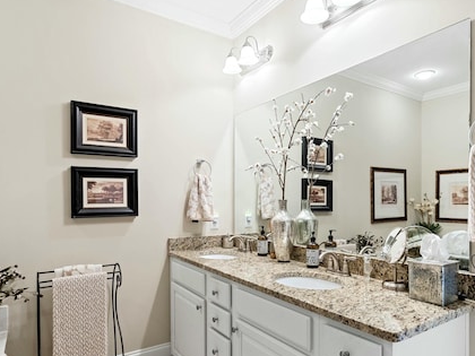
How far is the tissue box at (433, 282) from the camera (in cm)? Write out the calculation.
Edges: (408, 282), (458, 282)
Real span ≈ 20.4 cm
Span in pixels = 458 − 408 = 50 px
Focal length ≈ 350 px
Distance = focal length × real span / span in pixels = 350 × 20.4 / 50 = 142.8 cm
